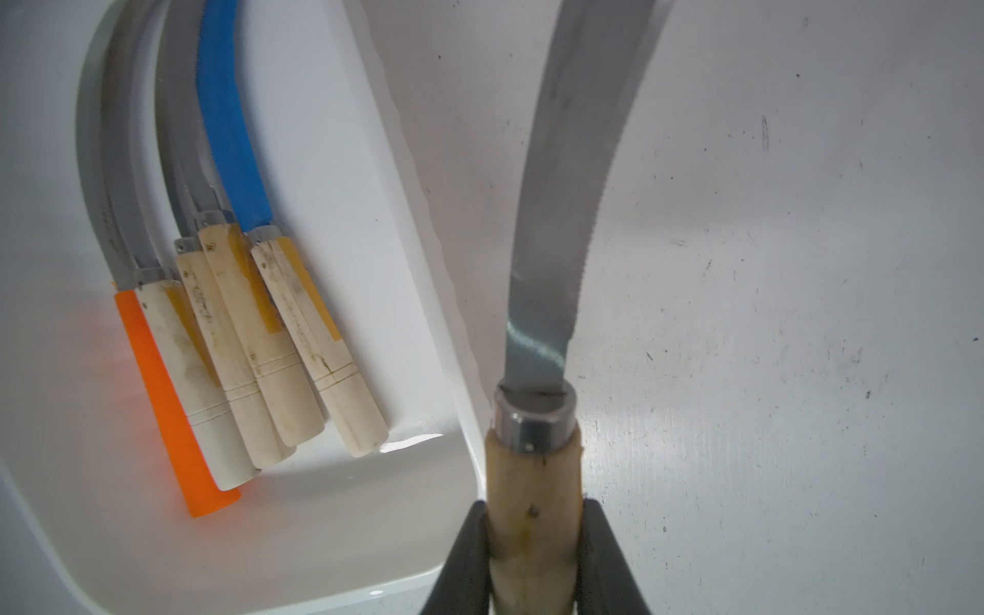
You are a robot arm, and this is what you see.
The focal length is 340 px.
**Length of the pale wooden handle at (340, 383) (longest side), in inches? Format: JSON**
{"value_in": 5.1}

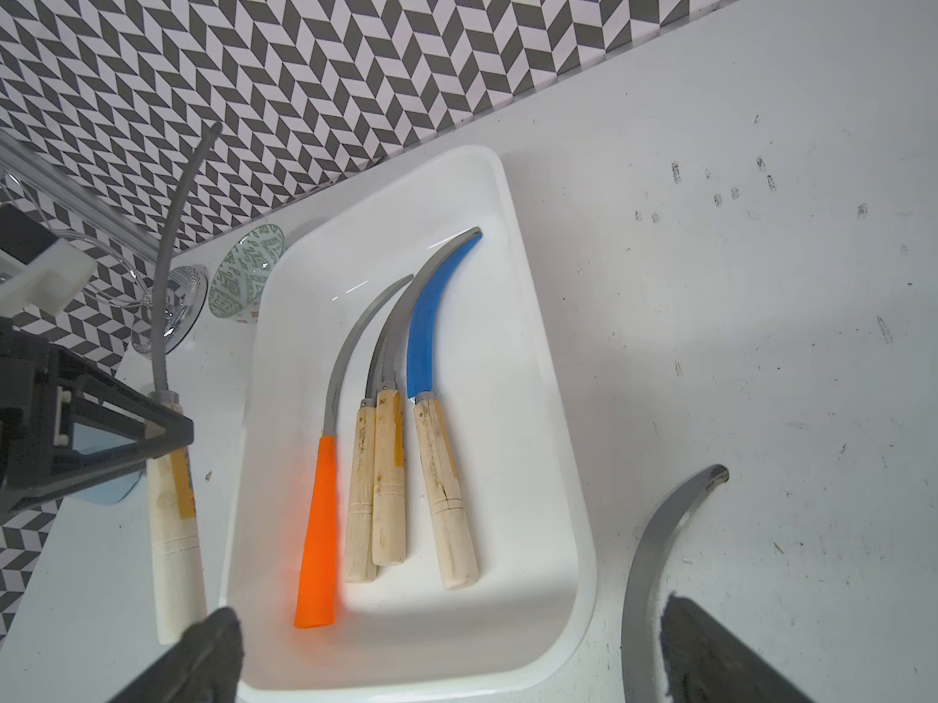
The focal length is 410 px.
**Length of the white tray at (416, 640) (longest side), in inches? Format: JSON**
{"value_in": 14.2}

